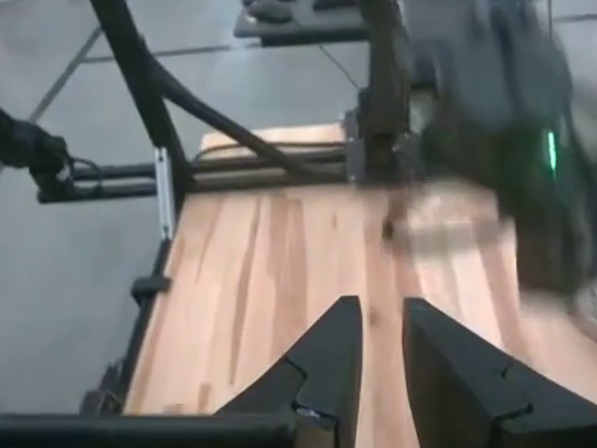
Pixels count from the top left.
How far into the scene is the surface at x=217, y=44, counting from the camera, in centimeters? Round it.
338
The surface at x=344, y=383 vs the surface at x=177, y=75, which is nearer the lens?
surface at x=344, y=383
what is distance between the surface at x=217, y=44 and the surface at x=411, y=442
Give it in centimeters. Round it.
324
